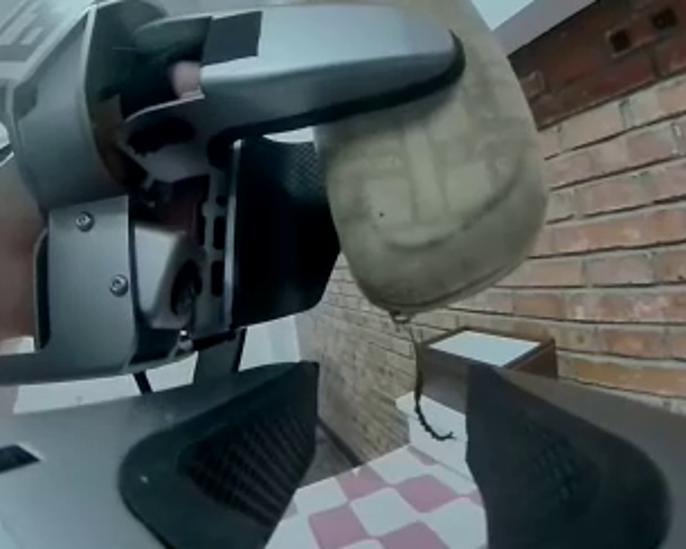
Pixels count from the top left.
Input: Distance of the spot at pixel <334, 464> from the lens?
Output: The camera is 74.3 in from the spot at pixel <334, 464>.
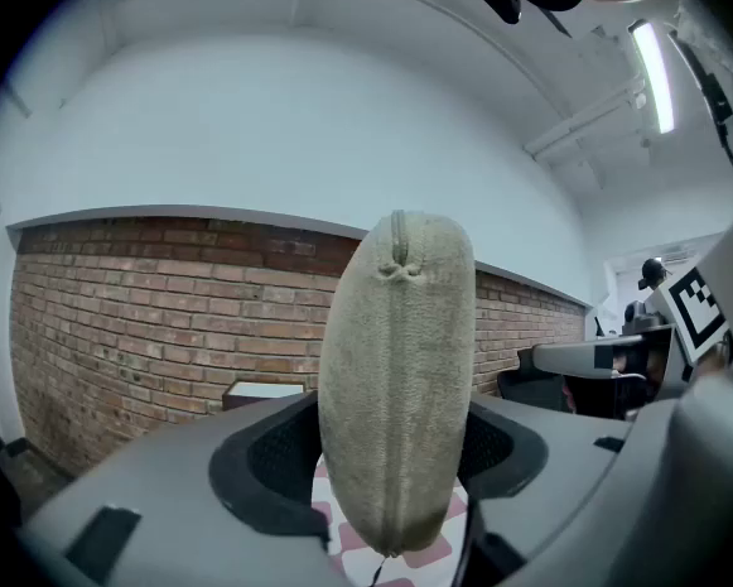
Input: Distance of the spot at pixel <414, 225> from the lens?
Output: The camera is 2.9 in from the spot at pixel <414, 225>.
